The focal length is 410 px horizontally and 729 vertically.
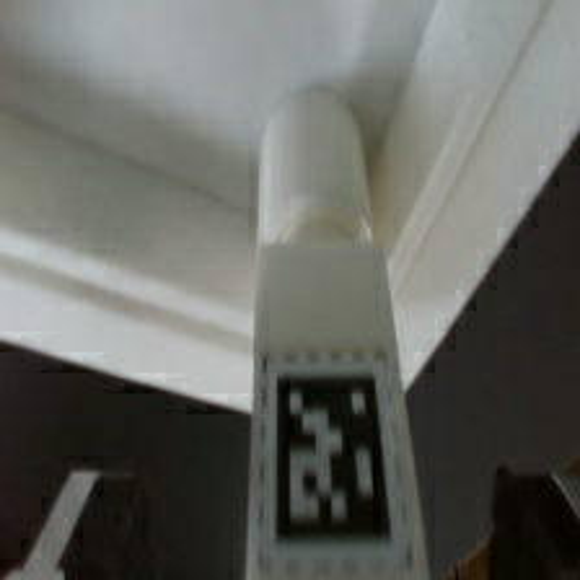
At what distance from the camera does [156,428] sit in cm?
20.2

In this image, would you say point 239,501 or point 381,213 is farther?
point 239,501

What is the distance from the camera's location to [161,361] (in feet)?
0.417

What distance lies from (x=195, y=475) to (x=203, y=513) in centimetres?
2.9

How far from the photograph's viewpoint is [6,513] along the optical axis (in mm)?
243

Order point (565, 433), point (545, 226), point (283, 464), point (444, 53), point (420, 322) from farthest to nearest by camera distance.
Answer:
point (565, 433) > point (545, 226) > point (420, 322) > point (444, 53) > point (283, 464)

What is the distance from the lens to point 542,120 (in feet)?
0.289

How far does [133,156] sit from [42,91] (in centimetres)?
2.4

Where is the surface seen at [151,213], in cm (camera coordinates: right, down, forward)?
(-4.1, -1.2, 11.9)

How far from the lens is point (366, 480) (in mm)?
74

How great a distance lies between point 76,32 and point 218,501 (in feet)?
0.572

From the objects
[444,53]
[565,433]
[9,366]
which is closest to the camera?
[444,53]

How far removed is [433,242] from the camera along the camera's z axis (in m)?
0.105

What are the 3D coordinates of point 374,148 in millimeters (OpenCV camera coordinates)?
(24, -23, 121)

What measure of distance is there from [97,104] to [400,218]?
84mm

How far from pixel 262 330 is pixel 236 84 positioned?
1.76 inches

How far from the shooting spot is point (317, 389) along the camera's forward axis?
0.262ft

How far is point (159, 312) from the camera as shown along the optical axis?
11.6 cm

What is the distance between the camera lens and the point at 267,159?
11.2 cm

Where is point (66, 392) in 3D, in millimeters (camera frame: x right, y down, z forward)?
(-103, 27, 185)

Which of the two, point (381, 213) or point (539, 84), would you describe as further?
point (381, 213)

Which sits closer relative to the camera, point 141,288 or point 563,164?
point 141,288
